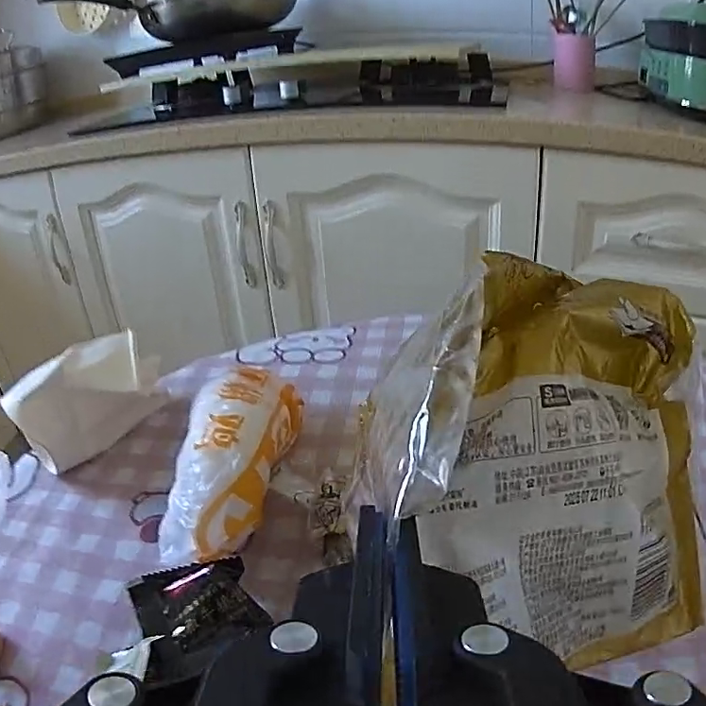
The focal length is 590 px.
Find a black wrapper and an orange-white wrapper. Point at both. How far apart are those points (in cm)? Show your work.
Black wrapper: pixel (193, 601), depth ≈ 21.1 cm
Orange-white wrapper: pixel (231, 464), depth ≈ 22.5 cm
Difference in the image plane ≈ 5.6 cm
Depth difference = 22.5 - 21.1 = 1.4 cm
Straight-line distance = √(difference in the image plane² + depth difference²) = √(5.6² + 1.4²) = 5.8 cm
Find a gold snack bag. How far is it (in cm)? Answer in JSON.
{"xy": [573, 483], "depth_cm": 13.0}
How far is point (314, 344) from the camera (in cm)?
39.4
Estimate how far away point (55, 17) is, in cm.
123.3
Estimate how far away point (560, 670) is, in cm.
7.1
